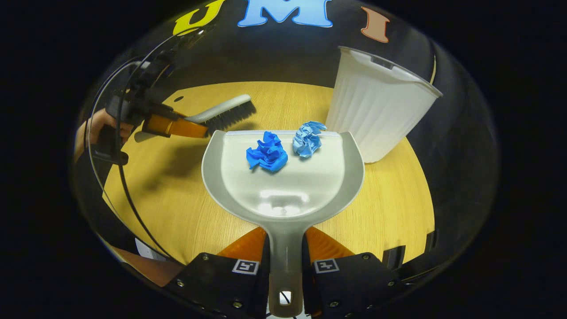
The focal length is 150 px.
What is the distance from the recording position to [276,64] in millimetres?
405

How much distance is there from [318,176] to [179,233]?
0.237m

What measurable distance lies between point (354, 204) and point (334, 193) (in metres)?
0.067

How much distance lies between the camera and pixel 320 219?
4.88 inches

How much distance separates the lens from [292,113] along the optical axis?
1.050 ft

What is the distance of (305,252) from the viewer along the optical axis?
8.6cm

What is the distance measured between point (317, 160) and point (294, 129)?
13.0cm

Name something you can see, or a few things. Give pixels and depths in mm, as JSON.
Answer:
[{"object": "dustpan handle", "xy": [285, 251], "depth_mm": 95}]

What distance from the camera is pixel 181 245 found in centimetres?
14.0

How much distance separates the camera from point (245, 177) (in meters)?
0.175

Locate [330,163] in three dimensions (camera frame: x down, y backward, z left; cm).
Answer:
(0.0, -18.3, -6.1)

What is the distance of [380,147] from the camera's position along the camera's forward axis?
0.666ft

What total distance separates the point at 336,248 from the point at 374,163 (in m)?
0.225

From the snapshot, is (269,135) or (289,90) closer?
(269,135)

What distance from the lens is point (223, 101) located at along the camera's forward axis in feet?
1.159

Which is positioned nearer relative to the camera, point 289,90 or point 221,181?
point 221,181

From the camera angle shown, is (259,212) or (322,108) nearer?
(259,212)

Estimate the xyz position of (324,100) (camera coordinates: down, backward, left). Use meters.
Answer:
(-0.208, -0.370, -0.119)
